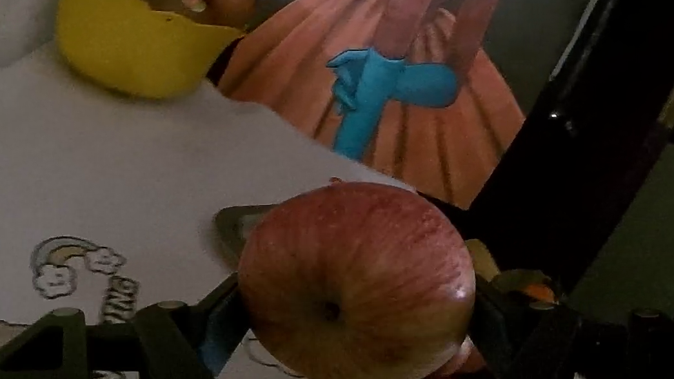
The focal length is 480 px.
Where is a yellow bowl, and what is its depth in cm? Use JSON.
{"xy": [131, 48], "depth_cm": 38.2}
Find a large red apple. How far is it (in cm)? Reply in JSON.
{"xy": [353, 277], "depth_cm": 11.5}
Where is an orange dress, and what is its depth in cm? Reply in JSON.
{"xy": [396, 7], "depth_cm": 84.4}
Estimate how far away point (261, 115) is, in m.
0.61
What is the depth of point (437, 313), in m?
0.11
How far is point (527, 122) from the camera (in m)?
1.02
